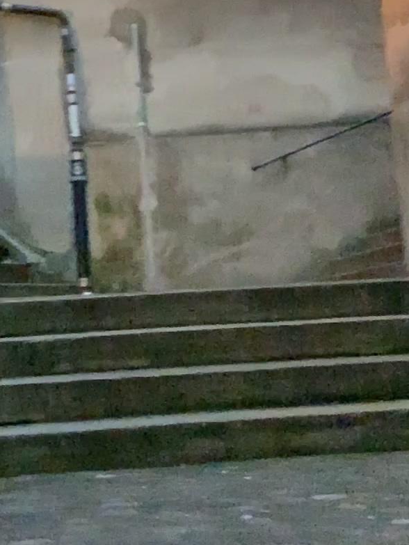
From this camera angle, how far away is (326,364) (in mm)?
4514

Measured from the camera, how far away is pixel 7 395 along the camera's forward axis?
431cm

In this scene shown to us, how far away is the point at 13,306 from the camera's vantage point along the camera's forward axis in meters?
4.89

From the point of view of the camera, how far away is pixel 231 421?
4.12 metres

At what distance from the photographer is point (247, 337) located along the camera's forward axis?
186 inches
